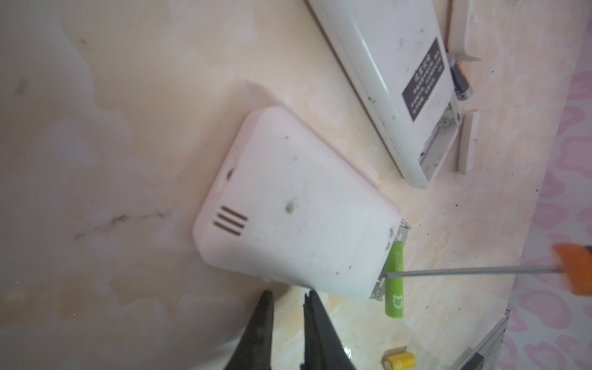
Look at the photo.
Seen from the camera, does reaching the green battery located at column 396, row 281 from its right put the hand between the white remote control located at column 295, row 208 and the green battery located at column 396, row 281?
(A) yes
(B) no
(B) no
If the gripper and the green battery located at column 396, row 281 were listed in the camera's left-to-right order, would the green battery located at column 396, row 281 come last?
(A) yes
(B) no
(A) yes
Leaving out the nearer of the white remote control located at column 295, row 208 and the green battery located at column 396, row 281 to the camera, is the white remote control located at column 295, row 208 the one left?
(A) no
(B) yes
(A) no
Suppose the picture is drawn on a screen starting at its bottom row. Which shows up first, the green battery located at column 396, row 281 or the white remote control located at column 295, row 208?
(A) the white remote control
(B) the green battery
(B) the green battery
